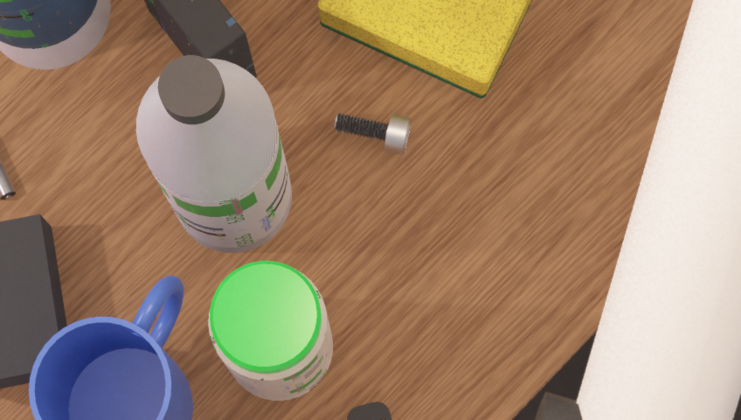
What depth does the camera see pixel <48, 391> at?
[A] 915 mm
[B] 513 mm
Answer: [A]
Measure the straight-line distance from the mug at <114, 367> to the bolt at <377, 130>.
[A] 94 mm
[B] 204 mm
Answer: [B]
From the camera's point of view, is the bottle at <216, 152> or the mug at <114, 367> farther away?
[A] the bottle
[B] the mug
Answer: [B]
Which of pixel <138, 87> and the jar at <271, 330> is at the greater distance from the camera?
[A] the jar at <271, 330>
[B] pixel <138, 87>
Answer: [B]
